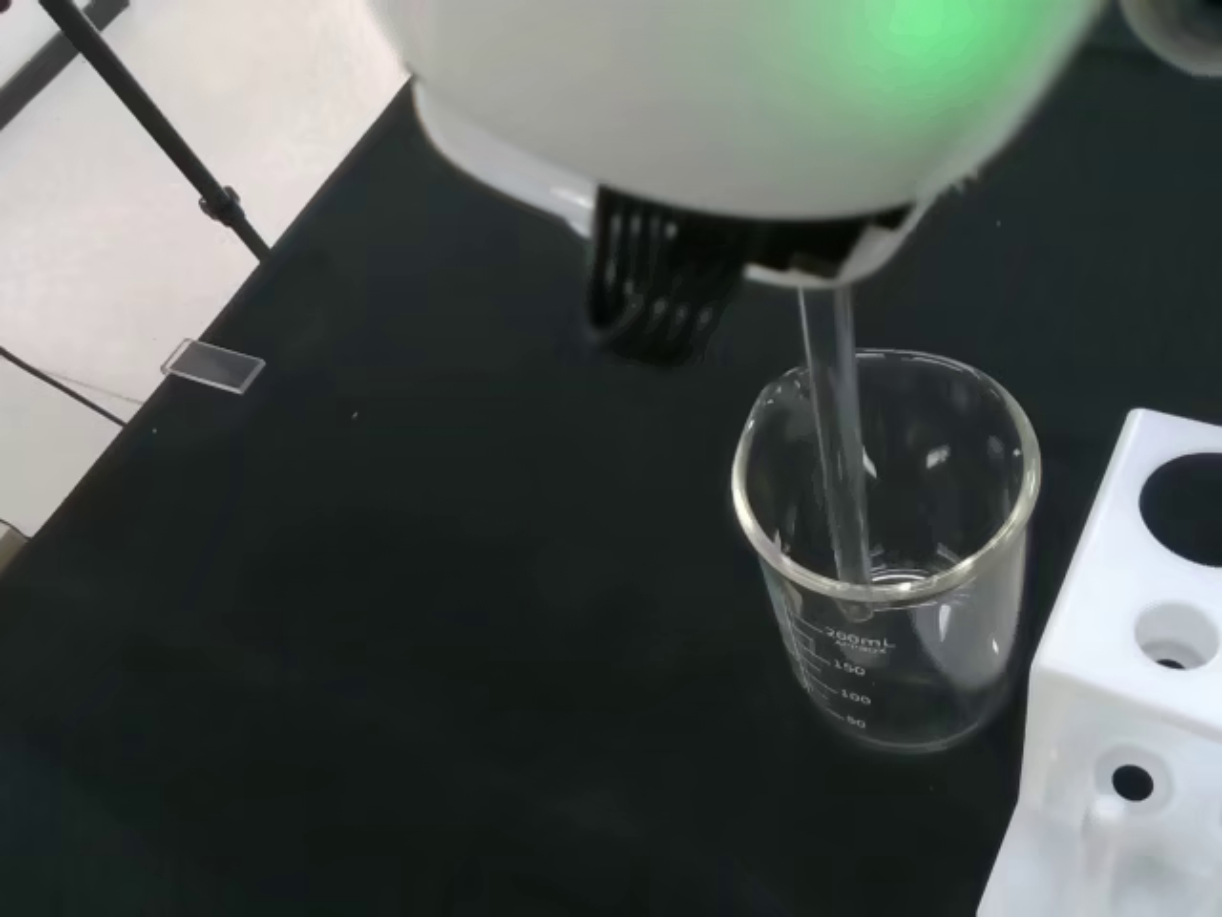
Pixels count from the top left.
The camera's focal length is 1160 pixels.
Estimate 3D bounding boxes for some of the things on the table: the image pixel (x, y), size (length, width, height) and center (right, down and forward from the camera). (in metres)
1. clear glass beaker: [917, 658]; [0.067, 0.065, 0.098]; [0.072, 0.029, 0.301] m

